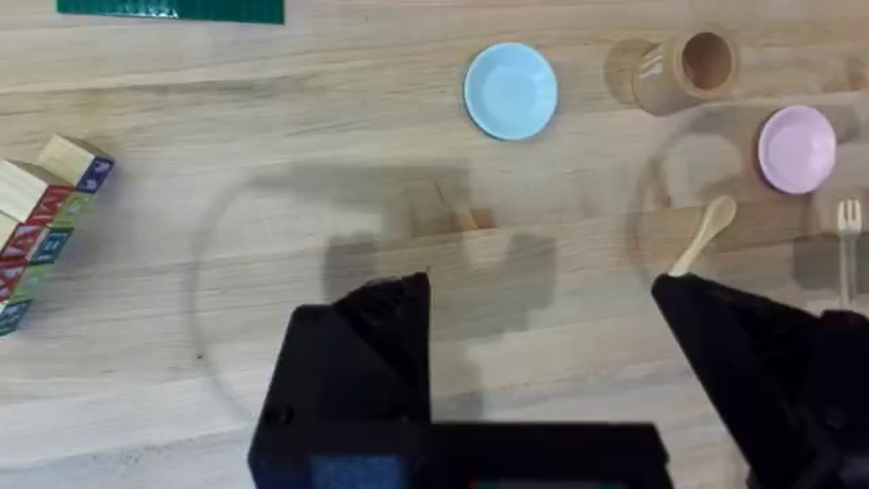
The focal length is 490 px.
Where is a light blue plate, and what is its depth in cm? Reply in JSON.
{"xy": [512, 93], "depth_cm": 41.6}
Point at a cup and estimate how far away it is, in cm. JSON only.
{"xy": [686, 68], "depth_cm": 41.6}
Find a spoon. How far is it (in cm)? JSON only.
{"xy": [701, 232], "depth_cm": 44.7}
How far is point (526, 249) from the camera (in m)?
0.43
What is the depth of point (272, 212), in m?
0.40
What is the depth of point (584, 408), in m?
0.44
